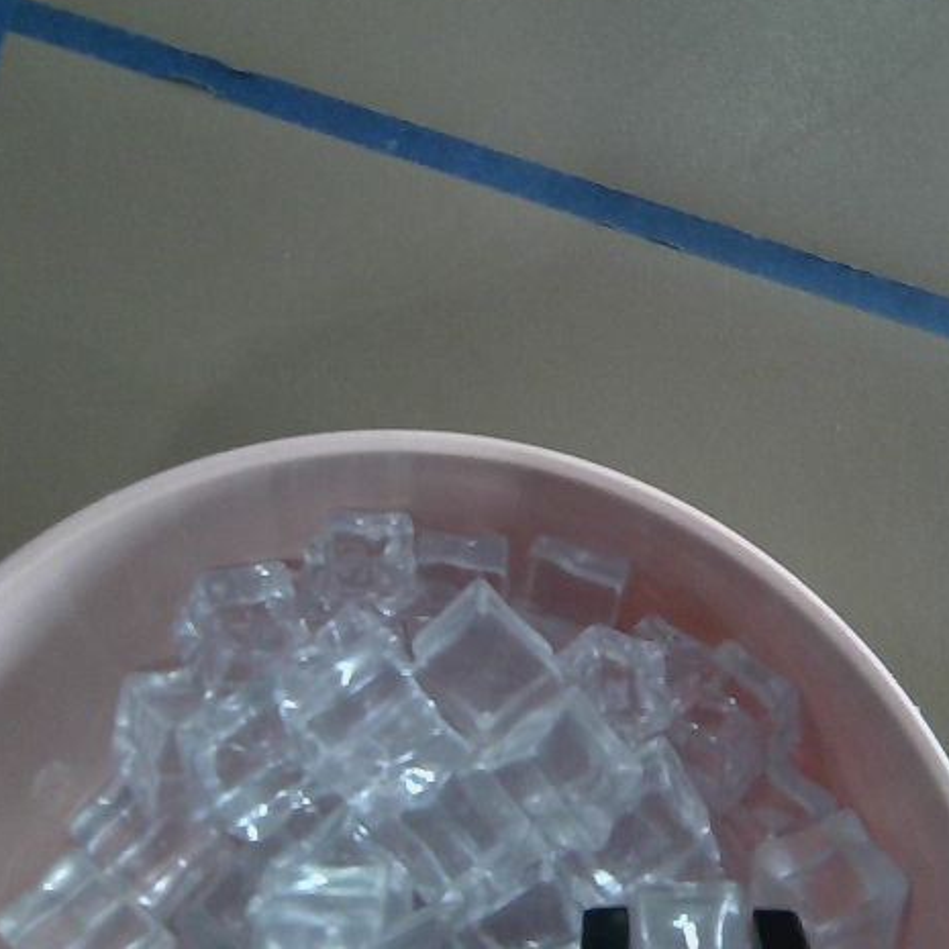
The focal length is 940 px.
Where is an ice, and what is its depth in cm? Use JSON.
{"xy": [823, 872], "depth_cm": 18.3}
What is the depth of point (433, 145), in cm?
25.2
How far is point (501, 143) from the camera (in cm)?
25.2
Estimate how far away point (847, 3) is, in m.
0.254
